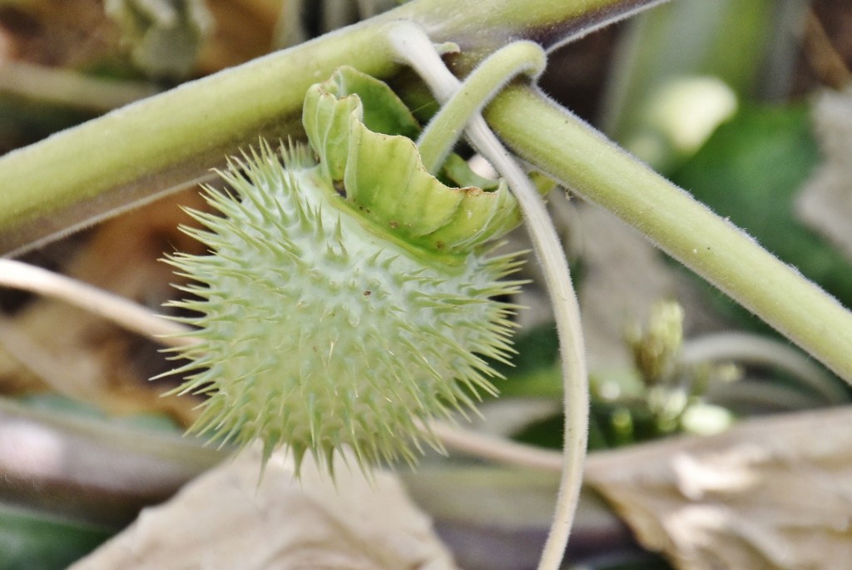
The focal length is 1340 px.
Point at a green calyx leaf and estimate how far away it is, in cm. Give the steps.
Location: (398, 170)
Edge pixels: (308, 93), (487, 241)
Span in the image = √((487 − 308)² + (241 − 93)²) = 232 px
True span ≈ 2.8 cm
Distance = focal length × true span ÷ span in the image = 1340 × 2.8 ÷ 232 = 16.2 cm
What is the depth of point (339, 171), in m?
0.164
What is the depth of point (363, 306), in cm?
16.1
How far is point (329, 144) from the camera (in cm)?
16.1
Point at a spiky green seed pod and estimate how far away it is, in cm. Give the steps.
Location: (344, 292)
Edge pixels: (292, 453), (401, 105)
Span in the image = √((401 − 292)² + (453 − 105)²) = 365 px
True span ≈ 4.5 cm
Distance = focal length × true span ÷ span in the image = 1340 × 4.5 ÷ 365 = 16.5 cm
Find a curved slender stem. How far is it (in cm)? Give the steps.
Location: (475, 98)
Edge pixels: (421, 157), (532, 42)
Span in the image = √((532 − 421)² + (157 − 42)²) = 160 px
True span ≈ 1.9 cm
Distance = focal length × true span ÷ span in the image = 1340 × 1.9 ÷ 160 = 15.9 cm
